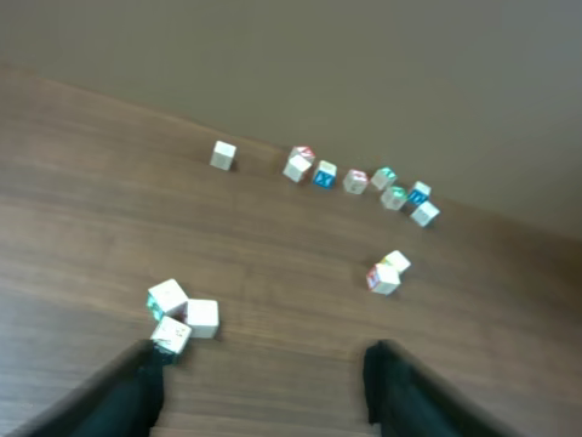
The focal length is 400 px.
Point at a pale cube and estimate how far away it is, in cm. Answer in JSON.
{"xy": [383, 281], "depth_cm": 53.1}
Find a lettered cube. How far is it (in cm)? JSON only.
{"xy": [324, 177], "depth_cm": 66.2}
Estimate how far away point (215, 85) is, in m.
0.630
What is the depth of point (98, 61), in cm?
60.2
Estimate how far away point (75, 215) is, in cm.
46.6
